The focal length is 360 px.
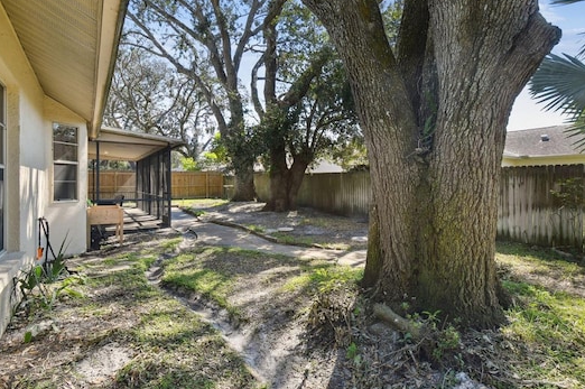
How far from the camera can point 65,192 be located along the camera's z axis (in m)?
7.21

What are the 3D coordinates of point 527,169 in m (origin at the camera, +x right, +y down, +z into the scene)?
(4.77, -0.50, 7.14)

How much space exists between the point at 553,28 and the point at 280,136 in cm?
1014

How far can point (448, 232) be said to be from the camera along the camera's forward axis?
2.94 meters

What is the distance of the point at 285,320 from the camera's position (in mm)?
3712

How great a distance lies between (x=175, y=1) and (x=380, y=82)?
57.8 ft

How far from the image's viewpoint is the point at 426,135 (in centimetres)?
307

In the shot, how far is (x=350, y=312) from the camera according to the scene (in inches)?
129

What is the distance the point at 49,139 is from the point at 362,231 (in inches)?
277

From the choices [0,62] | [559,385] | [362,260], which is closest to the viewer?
[559,385]

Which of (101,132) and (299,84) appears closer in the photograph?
(101,132)

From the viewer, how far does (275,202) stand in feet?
45.7

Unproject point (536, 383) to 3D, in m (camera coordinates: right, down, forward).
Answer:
(1.62, 1.25, 2.36)

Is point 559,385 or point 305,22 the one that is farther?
point 305,22

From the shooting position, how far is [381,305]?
3183 mm

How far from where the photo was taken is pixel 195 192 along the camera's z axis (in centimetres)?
2548

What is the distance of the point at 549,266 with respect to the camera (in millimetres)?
5545

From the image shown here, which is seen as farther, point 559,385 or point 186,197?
point 186,197

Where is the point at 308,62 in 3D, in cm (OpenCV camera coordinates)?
(60, -474, 1292)

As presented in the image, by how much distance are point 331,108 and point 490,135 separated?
938cm

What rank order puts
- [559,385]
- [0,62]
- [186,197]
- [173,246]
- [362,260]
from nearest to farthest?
1. [559,385]
2. [0,62]
3. [362,260]
4. [173,246]
5. [186,197]

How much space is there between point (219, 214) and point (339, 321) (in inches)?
429

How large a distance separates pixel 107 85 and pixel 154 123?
2745cm
